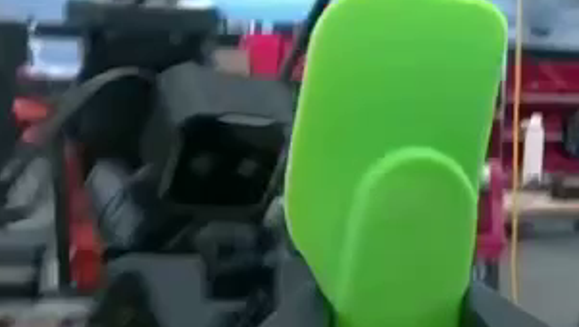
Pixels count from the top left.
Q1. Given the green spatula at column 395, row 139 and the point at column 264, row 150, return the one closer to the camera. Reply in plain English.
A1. Out of the green spatula at column 395, row 139 and the point at column 264, row 150, closest to the camera is the green spatula at column 395, row 139.

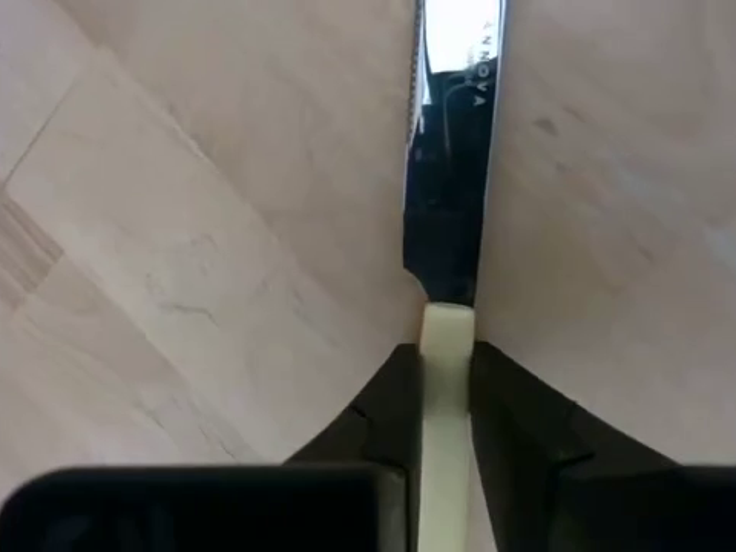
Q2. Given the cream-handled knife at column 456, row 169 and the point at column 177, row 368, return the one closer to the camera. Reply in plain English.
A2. Out of the cream-handled knife at column 456, row 169 and the point at column 177, row 368, closest to the camera is the cream-handled knife at column 456, row 169.

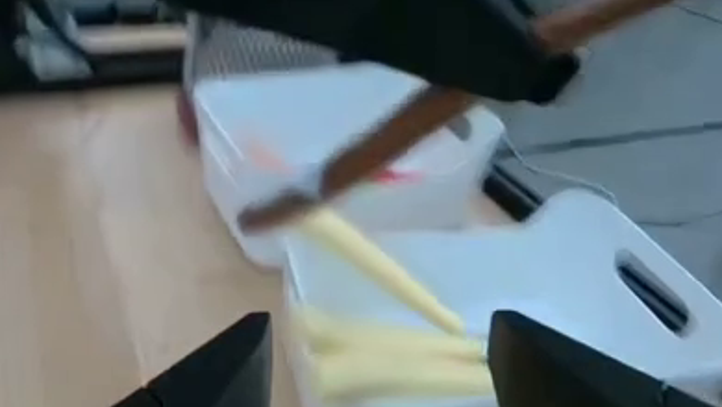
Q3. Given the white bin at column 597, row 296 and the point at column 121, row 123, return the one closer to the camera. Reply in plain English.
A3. Out of the white bin at column 597, row 296 and the point at column 121, row 123, closest to the camera is the white bin at column 597, row 296.

